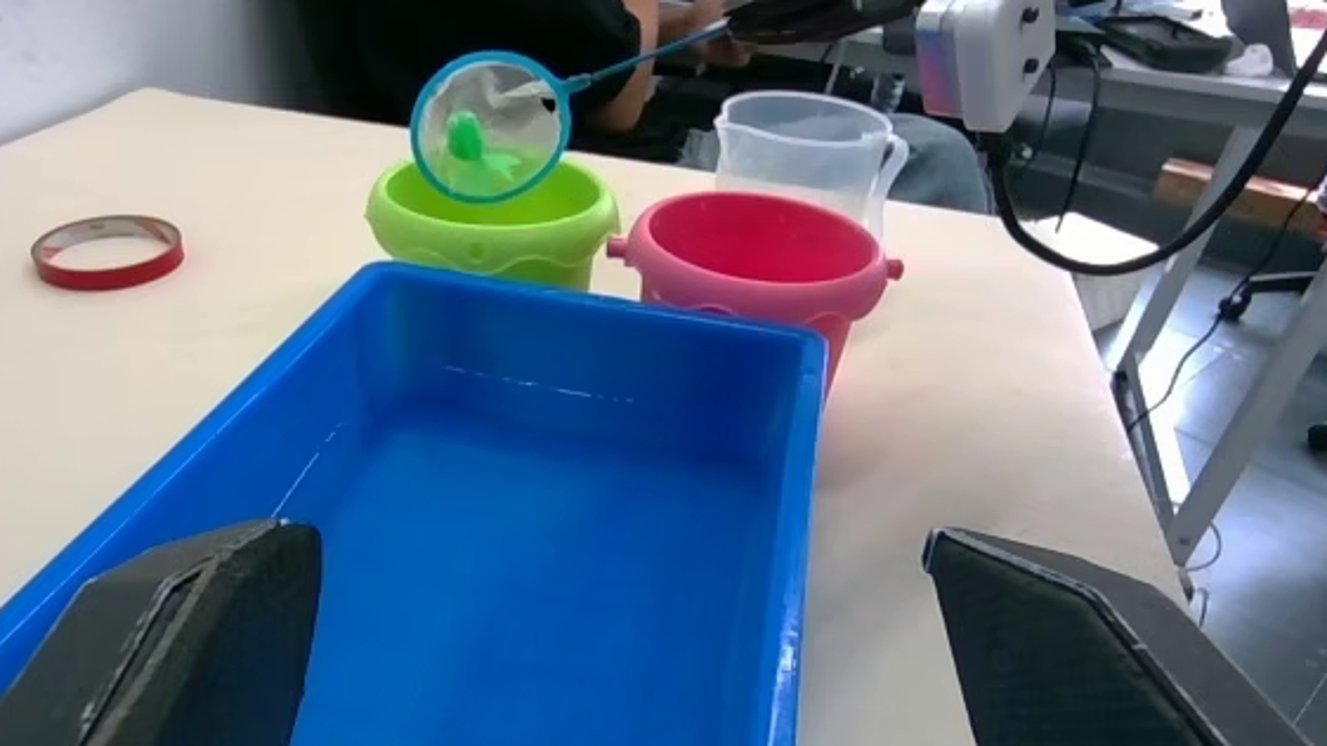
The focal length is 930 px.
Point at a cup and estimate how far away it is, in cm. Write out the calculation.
Position in the image: (801, 147)
Endpoints: (717, 122), (894, 179)
Apparent size = √((894 - 717)² + (179 - 122)²) = 186 px
True size ≈ 10.4 cm
Distance = focal length × true size / apparent size = 930 × 10.4 / 186 = 52.0 cm
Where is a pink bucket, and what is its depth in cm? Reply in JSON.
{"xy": [754, 253], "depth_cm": 48.0}
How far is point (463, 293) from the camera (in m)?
0.39
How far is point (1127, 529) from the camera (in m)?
0.41
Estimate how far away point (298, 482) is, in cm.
35.2
